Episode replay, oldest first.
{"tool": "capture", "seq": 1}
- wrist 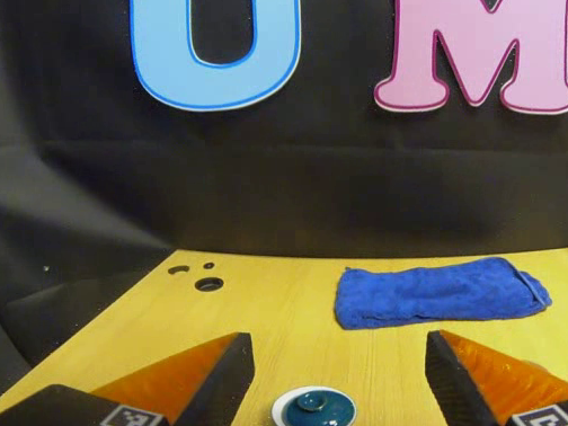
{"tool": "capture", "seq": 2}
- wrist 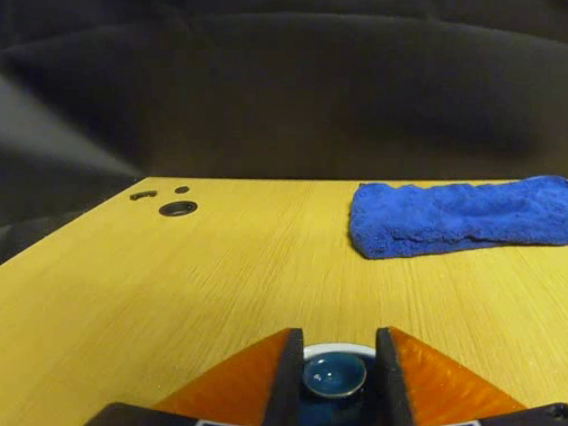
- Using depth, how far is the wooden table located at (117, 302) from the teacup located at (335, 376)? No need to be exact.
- 22 centimetres
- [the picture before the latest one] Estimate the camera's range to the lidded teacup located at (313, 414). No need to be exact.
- 29 centimetres
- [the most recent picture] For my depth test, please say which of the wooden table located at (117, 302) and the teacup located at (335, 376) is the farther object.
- The wooden table
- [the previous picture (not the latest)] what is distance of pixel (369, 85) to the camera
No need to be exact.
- 49 centimetres
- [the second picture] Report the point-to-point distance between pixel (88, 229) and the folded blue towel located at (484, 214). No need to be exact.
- 48 centimetres
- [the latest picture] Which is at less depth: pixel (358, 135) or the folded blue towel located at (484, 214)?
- The folded blue towel located at (484, 214)
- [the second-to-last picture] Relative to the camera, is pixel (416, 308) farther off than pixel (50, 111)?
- No
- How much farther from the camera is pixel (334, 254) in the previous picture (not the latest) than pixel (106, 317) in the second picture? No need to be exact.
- 42 centimetres
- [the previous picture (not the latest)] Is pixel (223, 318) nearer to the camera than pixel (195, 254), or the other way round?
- Pixel (223, 318)
